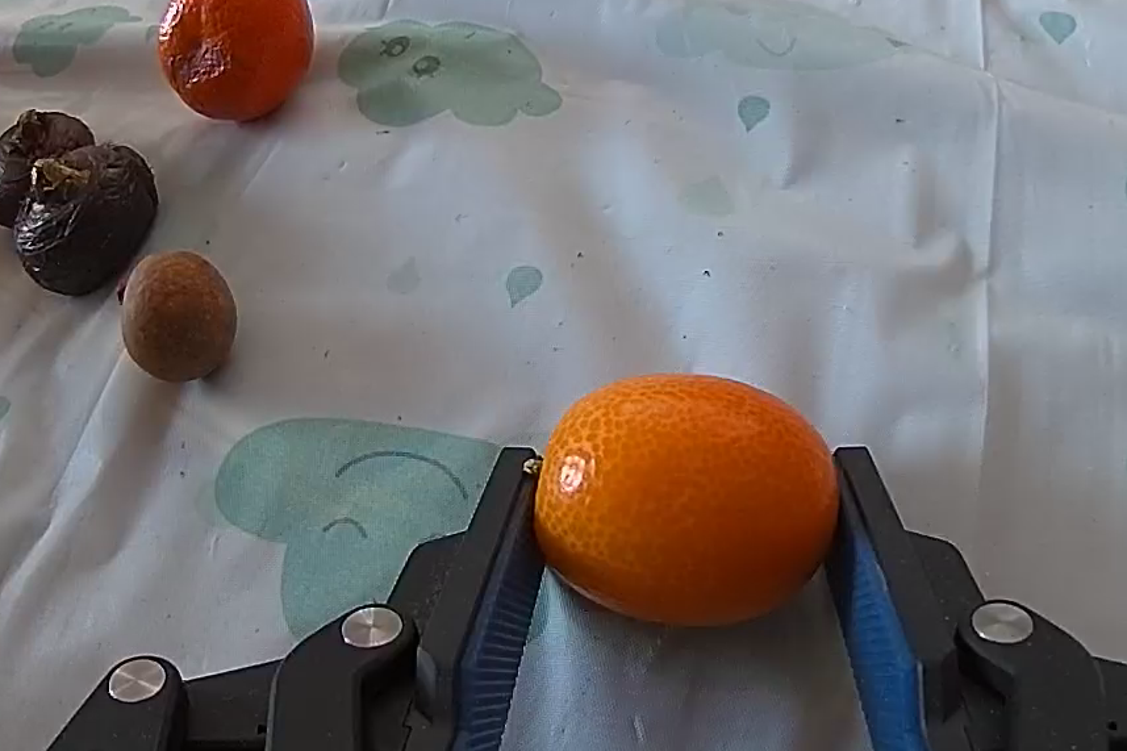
To fit around the small orange located at [688, 497], the fingers should spread four centimetres.
The small round brown fruit located at [176, 301] lies at roughly thirteen centimetres from the camera.
The z-distance from the camera to the small orange located at [688, 497] is ten centimetres.
